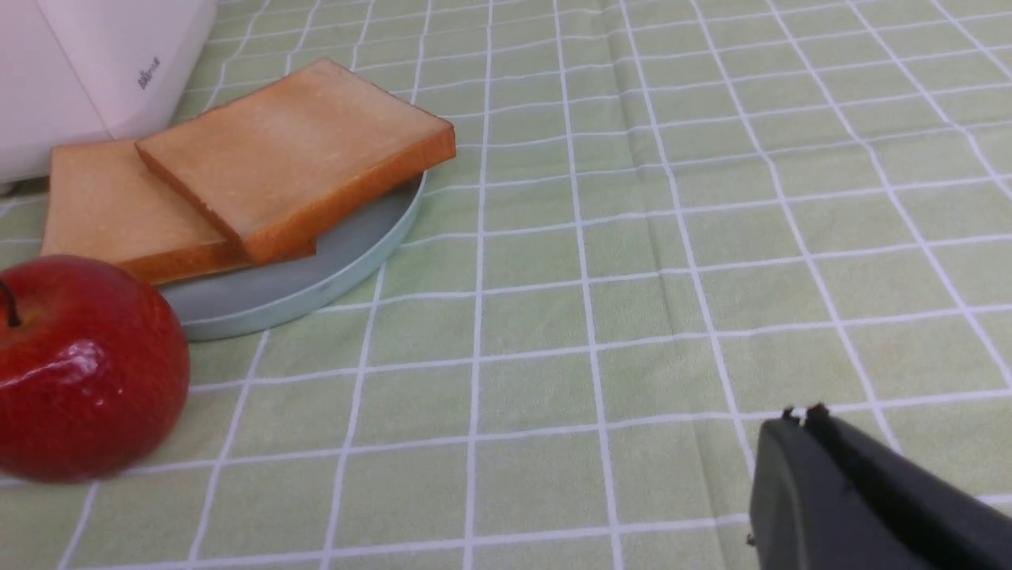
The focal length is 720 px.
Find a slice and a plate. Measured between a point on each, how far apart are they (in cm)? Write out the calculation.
Slice: pixel (300, 151), depth ≈ 35.2 cm
Plate: pixel (233, 303), depth ≈ 33.6 cm
Gap across the image ≈ 7.9 cm
Depth gap = 35.2 - 33.6 = 1.6 cm
Total distance = √(gap across the image² + depth gap²) = √(7.9² + 1.6²) = 8.1 cm
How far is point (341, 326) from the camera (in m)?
0.319
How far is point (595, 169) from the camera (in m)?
0.375
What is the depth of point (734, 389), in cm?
26.5
